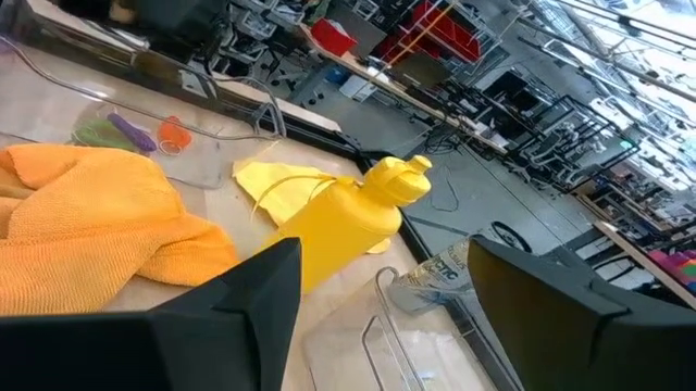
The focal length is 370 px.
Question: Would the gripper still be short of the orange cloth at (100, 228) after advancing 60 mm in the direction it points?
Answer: Yes.

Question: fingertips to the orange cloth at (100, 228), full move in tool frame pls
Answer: Left by 190 mm, down by 60 mm, forward by 142 mm.

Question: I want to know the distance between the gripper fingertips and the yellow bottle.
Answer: 207 mm.

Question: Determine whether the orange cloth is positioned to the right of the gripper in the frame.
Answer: No.

